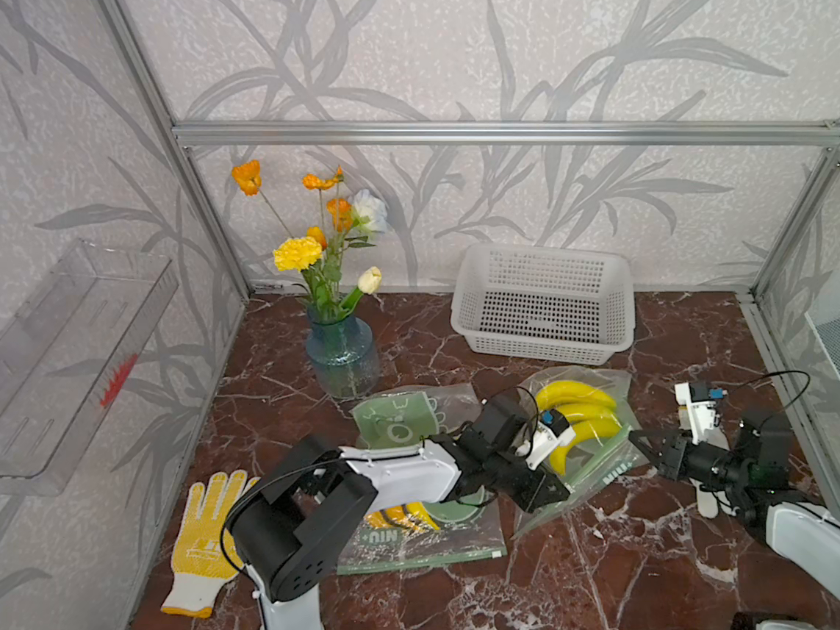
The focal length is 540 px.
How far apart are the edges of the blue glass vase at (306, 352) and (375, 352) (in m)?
0.122
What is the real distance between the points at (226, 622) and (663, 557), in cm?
67.4
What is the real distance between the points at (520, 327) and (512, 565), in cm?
49.0
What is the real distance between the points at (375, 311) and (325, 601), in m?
0.598
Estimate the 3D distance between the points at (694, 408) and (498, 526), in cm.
36.1
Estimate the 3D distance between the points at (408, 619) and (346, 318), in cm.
48.4
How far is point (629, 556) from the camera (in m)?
0.860
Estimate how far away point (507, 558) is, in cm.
86.0
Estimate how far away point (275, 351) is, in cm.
112.8
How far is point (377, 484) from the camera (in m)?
0.523
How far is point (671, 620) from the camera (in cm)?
80.1
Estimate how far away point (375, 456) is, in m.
0.568
